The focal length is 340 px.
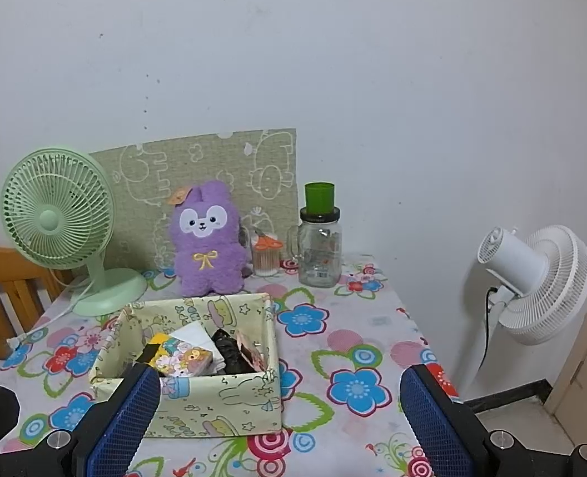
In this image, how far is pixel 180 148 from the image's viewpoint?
0.656 meters

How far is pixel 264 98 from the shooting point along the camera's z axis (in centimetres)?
63.8

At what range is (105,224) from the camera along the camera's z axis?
1.666 ft

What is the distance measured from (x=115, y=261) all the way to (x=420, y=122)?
0.752 m

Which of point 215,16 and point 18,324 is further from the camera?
point 18,324

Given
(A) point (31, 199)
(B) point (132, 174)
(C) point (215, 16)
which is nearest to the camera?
(A) point (31, 199)

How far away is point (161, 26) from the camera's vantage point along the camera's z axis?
21.91 inches

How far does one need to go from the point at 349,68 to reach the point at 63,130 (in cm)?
61.9

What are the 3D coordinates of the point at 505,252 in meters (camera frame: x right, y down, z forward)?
(0.441, 0.018, 0.614)

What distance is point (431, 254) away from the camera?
791mm

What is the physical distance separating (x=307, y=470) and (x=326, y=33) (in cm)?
71.7

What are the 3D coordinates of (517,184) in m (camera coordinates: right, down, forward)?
(0.580, -0.154, 0.745)

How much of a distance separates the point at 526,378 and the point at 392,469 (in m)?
1.180

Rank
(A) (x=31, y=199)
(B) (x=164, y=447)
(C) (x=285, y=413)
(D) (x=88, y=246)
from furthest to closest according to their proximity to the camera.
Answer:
(D) (x=88, y=246)
(A) (x=31, y=199)
(C) (x=285, y=413)
(B) (x=164, y=447)

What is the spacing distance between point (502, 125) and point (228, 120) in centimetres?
63.7

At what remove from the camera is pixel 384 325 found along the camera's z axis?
1.688ft

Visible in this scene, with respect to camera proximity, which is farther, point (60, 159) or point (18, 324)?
point (18, 324)

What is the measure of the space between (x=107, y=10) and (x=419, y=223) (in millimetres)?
842

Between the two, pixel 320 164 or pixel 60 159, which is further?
pixel 320 164

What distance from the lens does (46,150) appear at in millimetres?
420

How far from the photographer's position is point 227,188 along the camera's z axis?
0.679m

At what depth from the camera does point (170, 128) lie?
25.13 inches

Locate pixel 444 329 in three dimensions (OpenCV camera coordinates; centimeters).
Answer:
(43.1, 24.9, 88.0)
